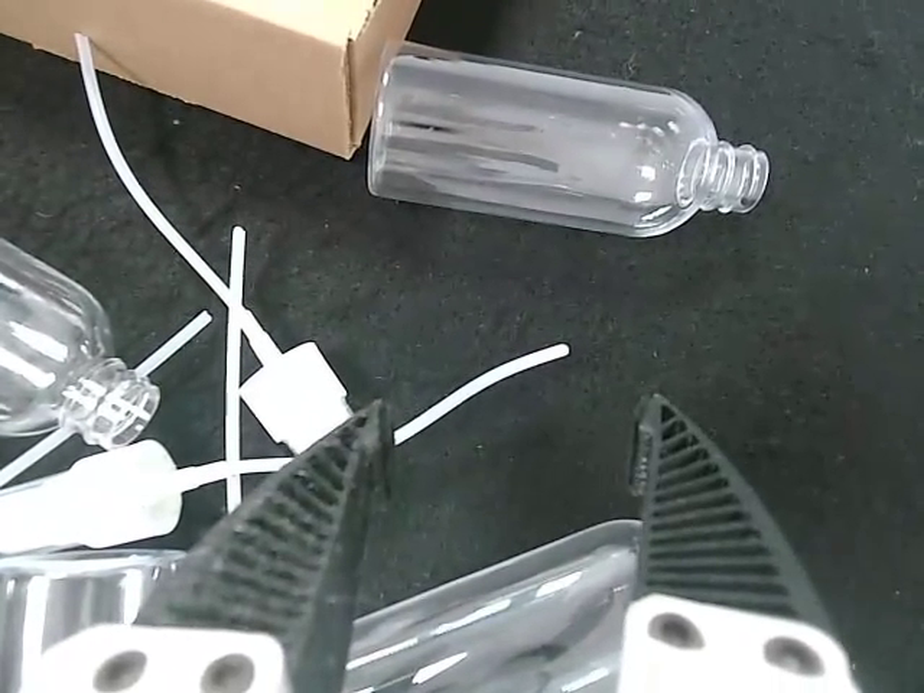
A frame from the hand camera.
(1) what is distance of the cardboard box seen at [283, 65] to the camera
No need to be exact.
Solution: The depth is 0.17 m.
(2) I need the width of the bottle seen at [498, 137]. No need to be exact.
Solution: Roughly 0.04 m.
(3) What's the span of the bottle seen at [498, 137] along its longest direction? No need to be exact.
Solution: About 0.11 m.
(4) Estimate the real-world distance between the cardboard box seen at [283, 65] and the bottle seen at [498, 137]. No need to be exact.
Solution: Best guess: 0.06 m.
